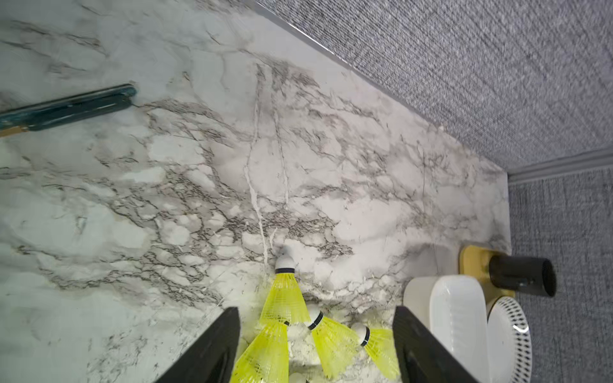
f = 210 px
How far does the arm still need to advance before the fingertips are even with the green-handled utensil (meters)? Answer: 0.161
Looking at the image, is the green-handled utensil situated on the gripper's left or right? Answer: left
